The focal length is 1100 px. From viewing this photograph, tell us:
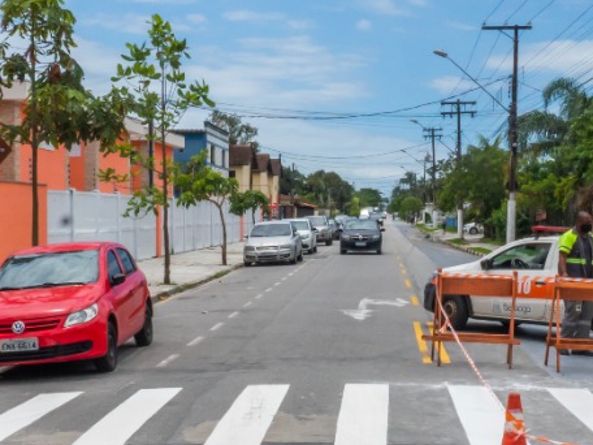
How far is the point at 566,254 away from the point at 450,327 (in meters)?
2.01

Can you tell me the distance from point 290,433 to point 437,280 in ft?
19.5

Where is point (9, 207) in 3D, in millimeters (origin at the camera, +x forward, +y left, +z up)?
(26772, 6840, 343)

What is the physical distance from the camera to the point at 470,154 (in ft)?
216

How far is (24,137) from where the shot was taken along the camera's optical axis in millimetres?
18718

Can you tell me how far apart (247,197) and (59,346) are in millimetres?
38679

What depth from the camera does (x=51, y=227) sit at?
98.1 ft

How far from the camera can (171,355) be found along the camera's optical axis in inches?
582

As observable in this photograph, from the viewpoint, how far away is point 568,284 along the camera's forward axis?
43.1 ft

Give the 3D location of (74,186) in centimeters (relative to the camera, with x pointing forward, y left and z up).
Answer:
(4390, 868, 138)

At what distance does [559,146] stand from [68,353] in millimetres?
41787

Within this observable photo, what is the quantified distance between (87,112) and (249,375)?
302 inches

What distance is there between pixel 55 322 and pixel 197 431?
3957 mm

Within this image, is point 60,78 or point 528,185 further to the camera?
point 528,185

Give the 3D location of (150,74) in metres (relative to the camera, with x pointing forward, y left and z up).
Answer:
(25.34, 3.30, 3.33)

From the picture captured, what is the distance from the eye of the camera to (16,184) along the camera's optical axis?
27057 millimetres

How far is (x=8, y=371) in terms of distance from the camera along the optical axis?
14003 mm

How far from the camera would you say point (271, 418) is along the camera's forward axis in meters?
9.80

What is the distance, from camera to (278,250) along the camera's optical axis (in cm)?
4018
